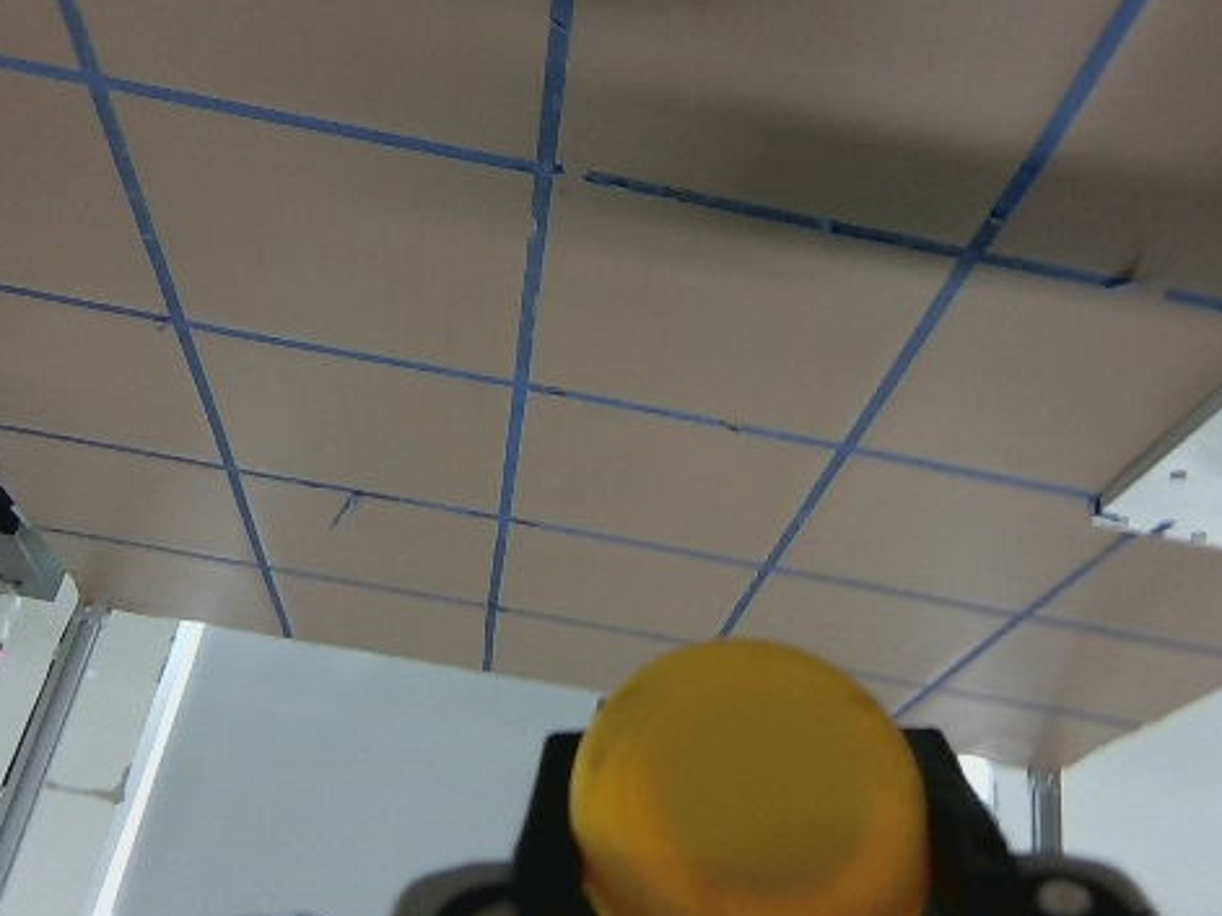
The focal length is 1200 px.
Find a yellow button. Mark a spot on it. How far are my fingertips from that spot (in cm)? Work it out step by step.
Where the fingertips would meet: at (744, 811), depth ≈ 16.0 cm
Yellow button: at (743, 795), depth ≈ 13.3 cm
Ahead = object depth − fingertip depth = 13.3 − 16.0 = -2.7 cm
Right of the fingertips ≈ -0.2 cm
Down from the fingertips ≈ -1.2 cm
Straight-line distance = √(ahead² + right² + down²) = √((-2.7)² + (-0.2)² + (-1.2)²) = 3.0 cm
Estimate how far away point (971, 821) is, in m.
0.132
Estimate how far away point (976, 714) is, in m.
1.385
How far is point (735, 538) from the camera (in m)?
1.039
